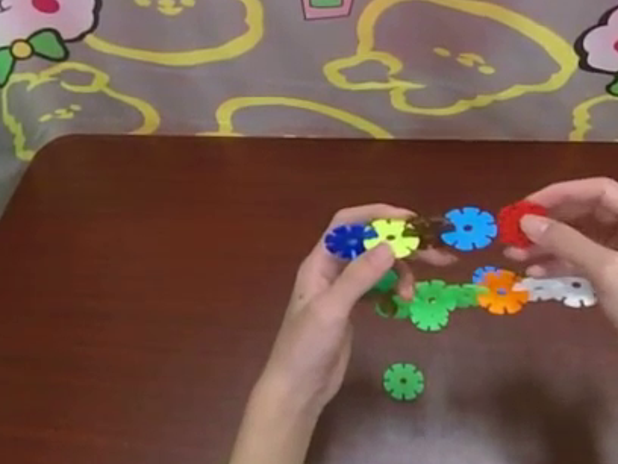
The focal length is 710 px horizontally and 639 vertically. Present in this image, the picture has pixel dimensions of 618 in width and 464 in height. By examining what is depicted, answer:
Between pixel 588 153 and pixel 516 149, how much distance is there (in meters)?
0.07

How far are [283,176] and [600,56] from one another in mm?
362

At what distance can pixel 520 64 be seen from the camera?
651mm

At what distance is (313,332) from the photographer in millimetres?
423

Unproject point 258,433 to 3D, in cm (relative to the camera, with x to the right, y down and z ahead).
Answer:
(-3.0, 12.9, 44.7)

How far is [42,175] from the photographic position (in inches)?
31.96

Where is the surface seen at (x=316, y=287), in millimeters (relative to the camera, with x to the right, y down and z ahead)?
(4, 36, 445)

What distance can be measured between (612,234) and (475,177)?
377 mm

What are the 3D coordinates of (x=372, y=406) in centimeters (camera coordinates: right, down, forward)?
(5.1, 15.3, 61.2)

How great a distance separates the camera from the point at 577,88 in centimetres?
67.7

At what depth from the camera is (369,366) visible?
24.92 inches

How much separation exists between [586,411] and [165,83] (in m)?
0.51

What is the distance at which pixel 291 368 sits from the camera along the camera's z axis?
43.4cm

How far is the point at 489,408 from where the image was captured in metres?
0.61

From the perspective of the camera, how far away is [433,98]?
71.6 cm

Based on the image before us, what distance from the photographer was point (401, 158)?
2.647 feet
